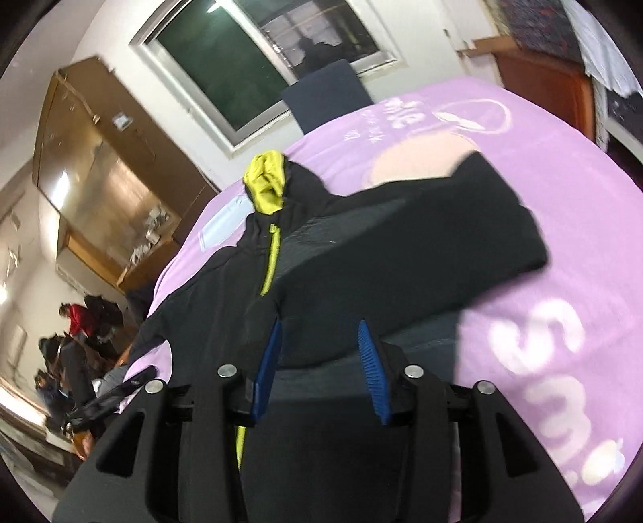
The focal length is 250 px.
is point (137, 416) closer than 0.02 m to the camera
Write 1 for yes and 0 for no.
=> 0
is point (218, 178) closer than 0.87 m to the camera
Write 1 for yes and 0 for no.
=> 0
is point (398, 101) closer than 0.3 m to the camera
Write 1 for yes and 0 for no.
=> 0
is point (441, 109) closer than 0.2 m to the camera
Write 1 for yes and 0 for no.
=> 0
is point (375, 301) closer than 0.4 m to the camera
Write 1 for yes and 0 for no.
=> 1
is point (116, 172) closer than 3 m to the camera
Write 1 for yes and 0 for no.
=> 1
